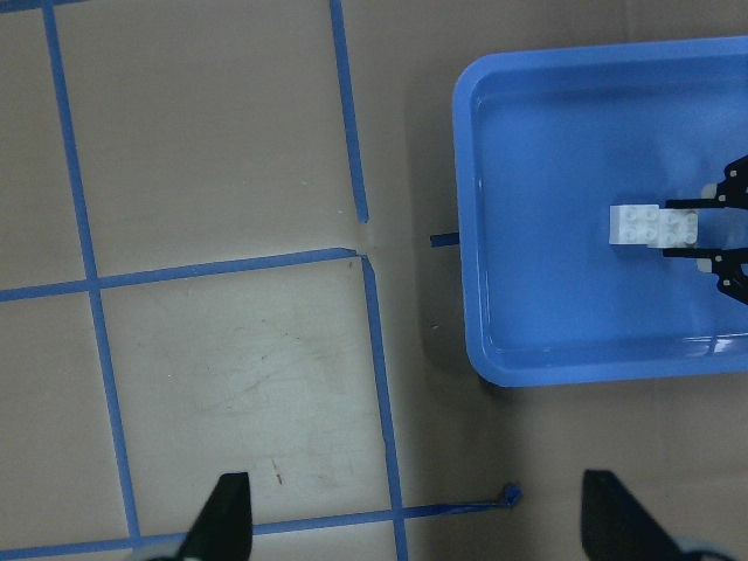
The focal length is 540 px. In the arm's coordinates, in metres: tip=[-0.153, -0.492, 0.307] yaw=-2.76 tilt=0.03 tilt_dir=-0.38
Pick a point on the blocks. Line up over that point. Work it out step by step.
Blocks: at (649, 223)
Going straight down, the gripper lands at: (398, 316)
Error right in the picture ≈ 0.205 m
Error up in the picture ≈ 0.077 m
Picture right, in the arm's axes = (cos(yaw), sin(yaw)) = (cos(-2.76), sin(-2.76)) = (-0.928, -0.372)
Picture up, in the arm's axes = (-sin(yaw), cos(yaw)) = (0.372, -0.928)
Move = error right × picture right + error up × picture up = 0.205 × (-0.928, -0.372) + 0.077 × (0.372, -0.928) = (-0.162, -0.148) m
New position = tip + move = (-0.153, -0.492) + (-0.162, -0.148) = (-0.315, -0.640) m
Distance to move = √((-0.162)² + (-0.148)²) = 0.219 m
Lined up already (within 0.02 m)? 0.219 ≥ 0.02, so no
